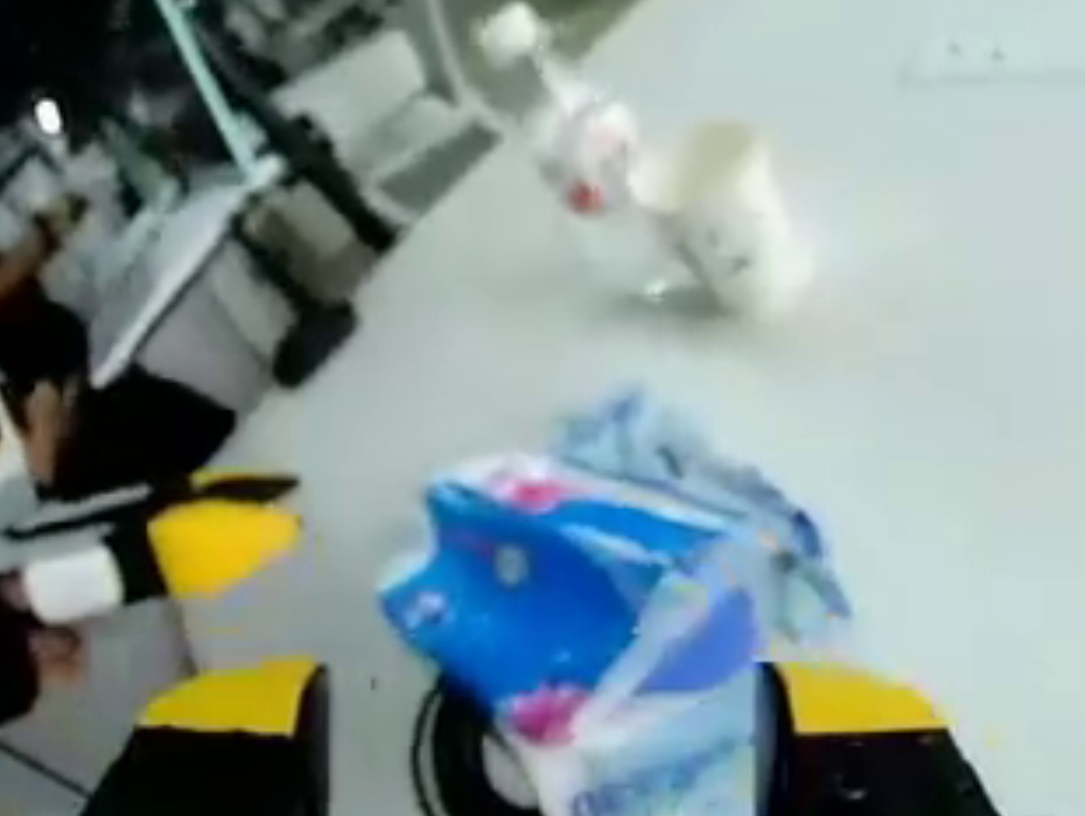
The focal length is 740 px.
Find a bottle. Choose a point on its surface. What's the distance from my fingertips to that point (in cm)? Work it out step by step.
Where the fingertips would meet: pixel (585, 635), depth ~ 12.8 cm
Bottle: pixel (579, 134), depth ~ 35.4 cm
Ahead = object depth - fingertip depth = 35.4 - 12.8 = 22.6 cm
Right of the fingertips ~ 1.6 cm
Down from the fingertips ~ -15.2 cm
Straight-line distance = sqrt(ahead**2 + right**2 + down**2) = sqrt(22.6**2 + 1.6**2 + (-15.2)**2) = 27.3 cm
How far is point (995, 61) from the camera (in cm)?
36.6
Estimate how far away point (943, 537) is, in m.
0.220
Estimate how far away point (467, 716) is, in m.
0.277
